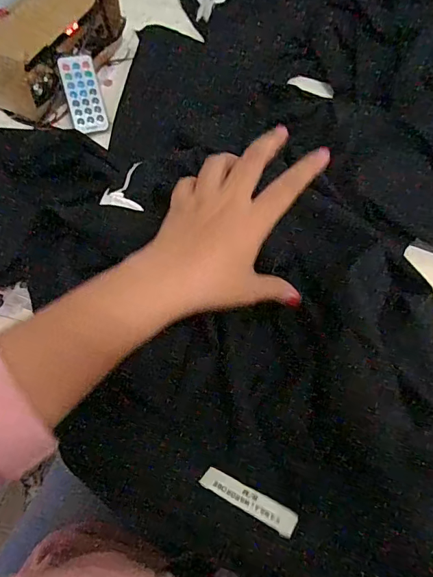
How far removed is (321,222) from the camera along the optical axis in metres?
0.409

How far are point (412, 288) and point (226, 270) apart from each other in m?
0.164

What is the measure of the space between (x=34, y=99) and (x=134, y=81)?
120 millimetres

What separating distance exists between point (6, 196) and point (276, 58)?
36.5 cm

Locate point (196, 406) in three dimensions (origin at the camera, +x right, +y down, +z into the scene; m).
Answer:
(-0.017, 0.099, 0.357)

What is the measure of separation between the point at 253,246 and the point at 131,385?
5.65 inches

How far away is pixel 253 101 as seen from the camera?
0.527 m

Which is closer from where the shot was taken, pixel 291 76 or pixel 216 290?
pixel 216 290

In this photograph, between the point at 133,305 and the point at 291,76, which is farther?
the point at 291,76

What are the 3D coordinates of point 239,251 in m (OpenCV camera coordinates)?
(0.016, -0.025, 0.312)

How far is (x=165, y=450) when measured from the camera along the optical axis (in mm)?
343

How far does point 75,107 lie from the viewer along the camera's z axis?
0.494 m

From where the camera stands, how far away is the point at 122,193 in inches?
14.56

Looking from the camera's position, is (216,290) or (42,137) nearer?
(216,290)

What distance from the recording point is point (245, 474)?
348mm

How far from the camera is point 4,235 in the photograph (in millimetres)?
411

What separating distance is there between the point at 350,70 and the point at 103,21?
29.9cm

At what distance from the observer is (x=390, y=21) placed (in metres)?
0.559

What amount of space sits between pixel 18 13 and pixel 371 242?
44.4cm

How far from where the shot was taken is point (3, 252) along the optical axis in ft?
1.337

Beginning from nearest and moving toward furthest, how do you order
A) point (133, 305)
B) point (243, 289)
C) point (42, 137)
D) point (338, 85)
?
point (133, 305) < point (243, 289) < point (42, 137) < point (338, 85)

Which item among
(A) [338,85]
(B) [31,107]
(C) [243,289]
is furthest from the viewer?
(A) [338,85]

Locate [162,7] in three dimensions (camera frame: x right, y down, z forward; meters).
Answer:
(-0.077, -0.385, 0.629)
